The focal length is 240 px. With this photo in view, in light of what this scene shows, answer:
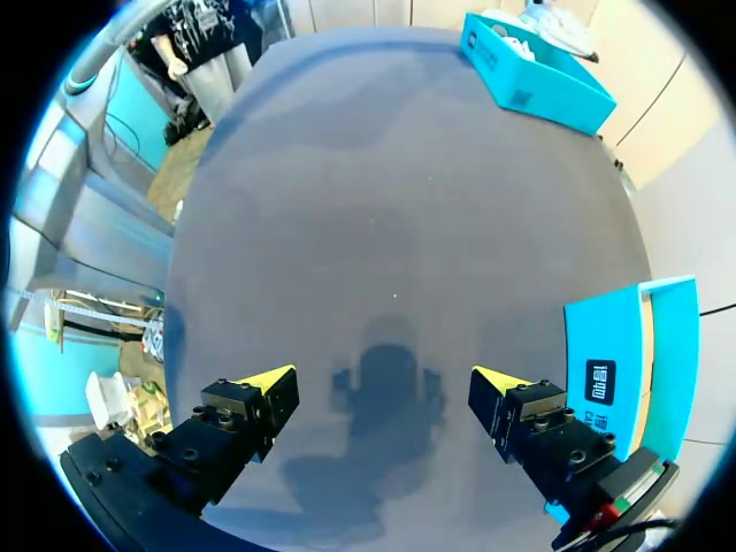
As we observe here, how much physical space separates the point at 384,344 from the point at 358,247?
4.86 inches

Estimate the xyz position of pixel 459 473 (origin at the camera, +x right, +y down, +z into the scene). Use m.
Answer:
(0.099, 0.251, 0.235)

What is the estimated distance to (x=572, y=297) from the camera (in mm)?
281

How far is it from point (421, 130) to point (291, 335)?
1.222 ft

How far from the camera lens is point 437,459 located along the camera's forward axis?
0.794 ft

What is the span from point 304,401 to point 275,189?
30.7 cm

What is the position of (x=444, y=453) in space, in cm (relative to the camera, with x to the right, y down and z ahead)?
(7.6, 21.6, 24.3)

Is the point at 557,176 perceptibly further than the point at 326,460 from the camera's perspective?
Yes

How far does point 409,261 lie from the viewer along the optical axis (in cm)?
29.7

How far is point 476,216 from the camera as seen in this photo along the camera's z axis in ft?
1.014

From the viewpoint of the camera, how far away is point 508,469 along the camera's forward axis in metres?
0.231

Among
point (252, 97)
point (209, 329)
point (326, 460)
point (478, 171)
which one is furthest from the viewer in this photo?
point (252, 97)

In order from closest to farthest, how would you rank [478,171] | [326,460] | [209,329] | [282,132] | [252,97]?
[326,460] < [209,329] < [478,171] < [282,132] < [252,97]

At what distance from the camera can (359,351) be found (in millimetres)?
275

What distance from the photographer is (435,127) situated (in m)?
0.348

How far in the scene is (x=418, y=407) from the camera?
259mm

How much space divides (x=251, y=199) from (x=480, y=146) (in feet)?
1.258

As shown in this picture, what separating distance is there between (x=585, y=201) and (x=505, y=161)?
0.182m

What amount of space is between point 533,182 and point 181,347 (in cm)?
63.5

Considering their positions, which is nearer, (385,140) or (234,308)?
(234,308)

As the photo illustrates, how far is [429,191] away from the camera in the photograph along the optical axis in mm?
319

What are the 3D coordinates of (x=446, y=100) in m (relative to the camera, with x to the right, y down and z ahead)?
(0.123, -0.359, 0.367)

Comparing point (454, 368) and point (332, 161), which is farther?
point (332, 161)
